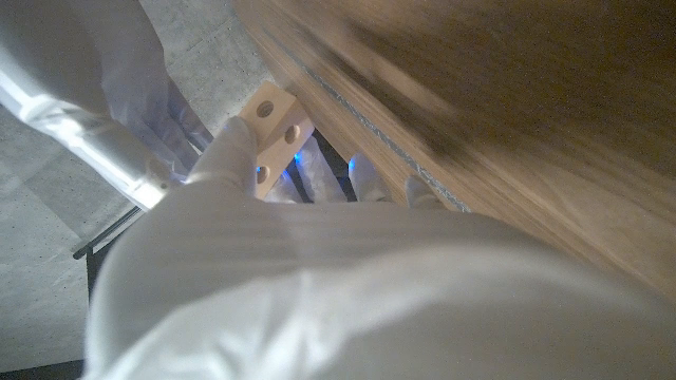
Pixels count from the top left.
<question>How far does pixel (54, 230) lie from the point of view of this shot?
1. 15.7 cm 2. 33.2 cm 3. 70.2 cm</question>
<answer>3</answer>
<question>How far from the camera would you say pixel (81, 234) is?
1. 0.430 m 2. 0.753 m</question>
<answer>2</answer>
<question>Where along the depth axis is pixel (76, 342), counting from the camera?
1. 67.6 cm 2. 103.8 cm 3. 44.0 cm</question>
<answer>2</answer>
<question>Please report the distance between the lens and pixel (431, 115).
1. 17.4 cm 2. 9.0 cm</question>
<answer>1</answer>
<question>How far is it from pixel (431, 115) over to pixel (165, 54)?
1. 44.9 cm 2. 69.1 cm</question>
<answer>2</answer>
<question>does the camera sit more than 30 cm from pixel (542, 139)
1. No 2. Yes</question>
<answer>1</answer>
